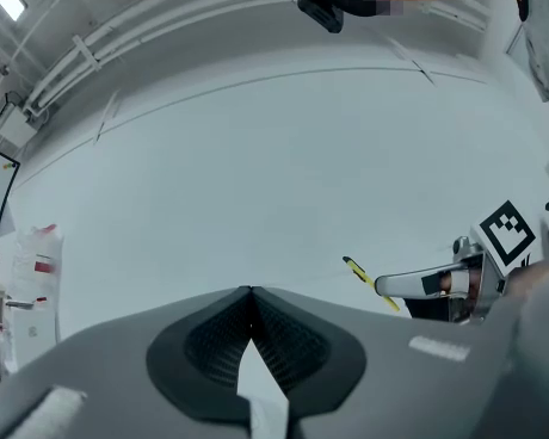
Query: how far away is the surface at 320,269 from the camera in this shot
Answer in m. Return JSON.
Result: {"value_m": 0.581}
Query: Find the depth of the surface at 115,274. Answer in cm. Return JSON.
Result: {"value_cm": 60.8}
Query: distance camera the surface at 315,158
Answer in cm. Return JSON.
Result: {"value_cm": 69.4}
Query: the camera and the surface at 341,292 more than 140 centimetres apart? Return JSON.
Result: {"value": false}
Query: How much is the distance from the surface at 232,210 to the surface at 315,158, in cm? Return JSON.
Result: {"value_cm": 39.0}
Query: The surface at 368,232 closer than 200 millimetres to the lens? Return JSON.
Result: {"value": false}
